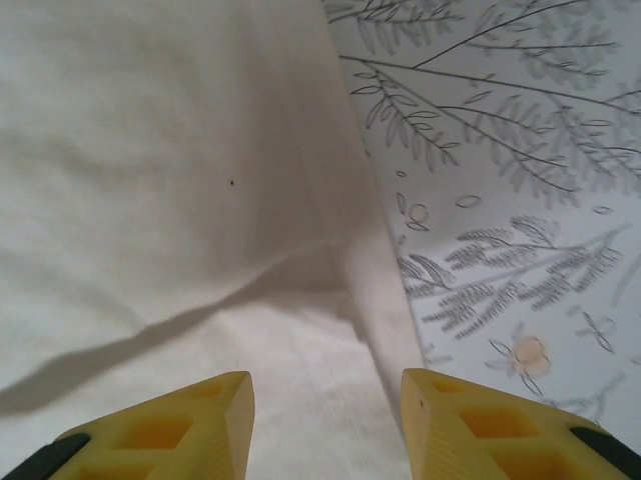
The 3D distance between pixel (182,363) and pixel (252,259) comes to 0.042 m.
As far as I can tell, the cream t-shirt at (170,200) is 0.116 m from the camera.
The 3D distance between the cream t-shirt at (170,200) and pixel (46,64) comes to 0.048 m.
Pixel (423,228) is at a depth of 0.125 m.
In this image, the depth of pixel (290,444) is roughly 0.138 m.
